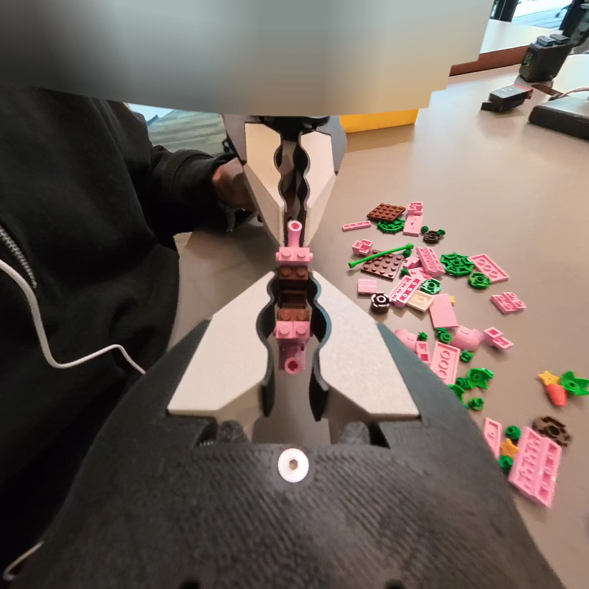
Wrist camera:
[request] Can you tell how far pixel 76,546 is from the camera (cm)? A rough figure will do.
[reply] Roughly 4 centimetres.
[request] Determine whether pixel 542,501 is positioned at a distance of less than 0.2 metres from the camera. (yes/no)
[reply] Yes
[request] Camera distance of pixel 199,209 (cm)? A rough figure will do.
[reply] The camera is 32 centimetres from pixel 199,209.
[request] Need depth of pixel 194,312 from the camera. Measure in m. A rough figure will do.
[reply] Its depth is about 0.25 metres.
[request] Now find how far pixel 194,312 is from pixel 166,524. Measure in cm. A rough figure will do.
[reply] Just about 22 centimetres.
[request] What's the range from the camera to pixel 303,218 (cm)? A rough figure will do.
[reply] Its depth is about 15 centimetres.
